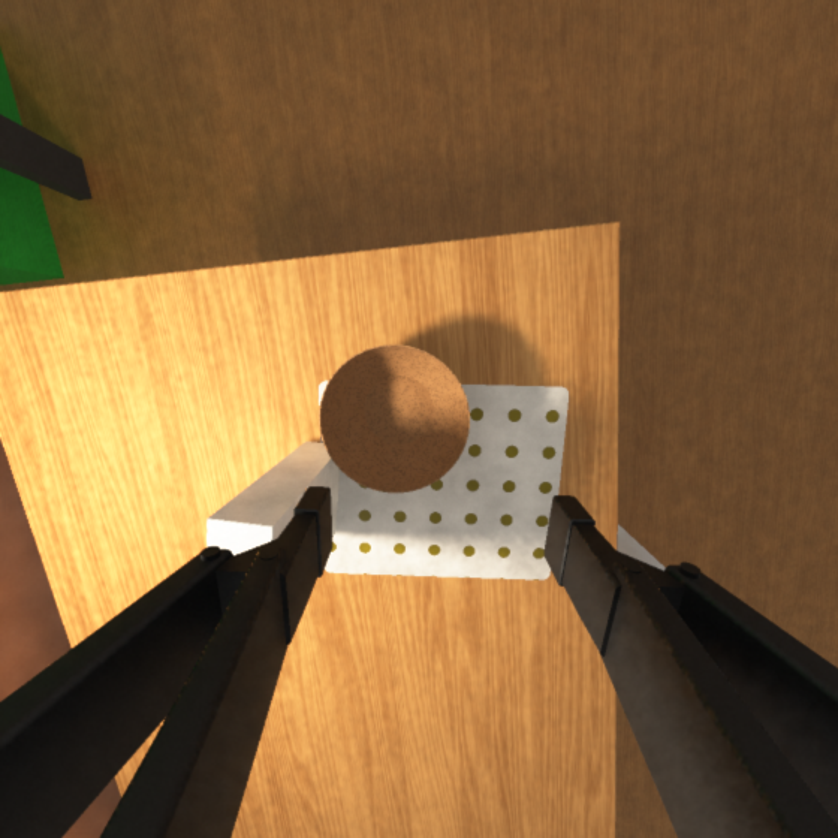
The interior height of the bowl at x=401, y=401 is 6.8 cm.
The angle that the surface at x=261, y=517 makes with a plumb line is 1°.
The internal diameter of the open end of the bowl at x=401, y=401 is 15.7 cm.
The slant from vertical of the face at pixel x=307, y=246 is 90°.
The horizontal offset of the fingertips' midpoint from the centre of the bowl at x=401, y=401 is 4.1 cm.
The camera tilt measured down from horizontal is 79°.
